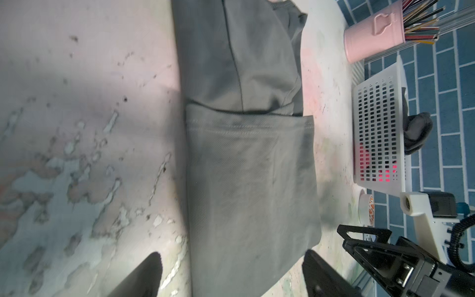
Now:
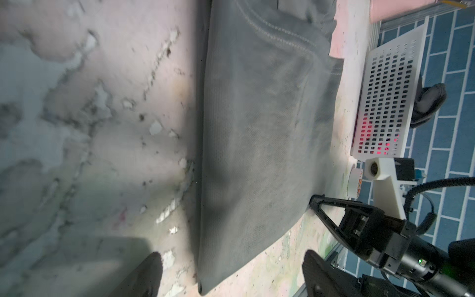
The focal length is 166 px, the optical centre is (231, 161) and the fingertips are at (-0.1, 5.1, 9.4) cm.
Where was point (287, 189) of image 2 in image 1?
[273, 239]
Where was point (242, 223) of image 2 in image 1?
[229, 279]
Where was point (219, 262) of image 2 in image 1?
out of view
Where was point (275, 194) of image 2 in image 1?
[261, 247]
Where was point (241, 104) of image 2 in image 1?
[218, 190]
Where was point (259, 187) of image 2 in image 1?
[244, 245]
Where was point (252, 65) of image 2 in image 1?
[224, 157]
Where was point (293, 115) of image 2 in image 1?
[267, 179]
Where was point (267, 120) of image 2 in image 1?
[244, 189]
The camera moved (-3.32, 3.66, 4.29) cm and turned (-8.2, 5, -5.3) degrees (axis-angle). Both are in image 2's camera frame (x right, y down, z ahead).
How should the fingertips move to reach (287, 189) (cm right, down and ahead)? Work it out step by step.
In image 1: (273, 239)
Lens distortion: small
Without the rotation = (273, 239) rotated by (8.2, -5, 5.3) degrees = (250, 213)
Shift in x = 250 - 287 = -37 px
Pixels from centre = 250 - 231 = 19 px
Depth = (focal length * move right - pixels from centre * move ahead) / shift = (166 * (-3.32) - 19 * 4.29) / (-37) = (-551.12 - 81.51) / (-37) = -632.63 / (-37) = 17.1 cm
Right of the camera ≈ 5.7 cm
Down from the camera ≈ 2.7 cm
From the fingertips = (right, down, depth) - fingertips = (5.7, 2.7, 17.1) - (-0.1, 5.1, 9.4) = (5.8, -2.4, 7.7) cm
Would the fingertips close on that exact spot? no
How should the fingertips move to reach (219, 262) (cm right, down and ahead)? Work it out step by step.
In image 1: out of view, so can't triangulate
Depth ≈ 12.1 cm
Right of the camera ≈ -0.9 cm
Down from the camera ≈ 6.9 cm
From the fingertips = (right, down, depth) - fingertips = (-0.9, 6.9, 12.1) - (-0.1, 5.1, 9.4) = (-0.8, 1.8, 2.7) cm
Would the fingertips close on that exact spot? no
